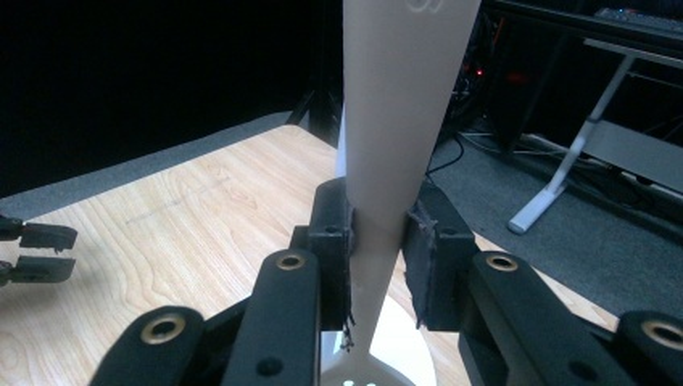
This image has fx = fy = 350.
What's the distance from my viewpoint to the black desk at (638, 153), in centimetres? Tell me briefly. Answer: 128.6 cm from the camera.
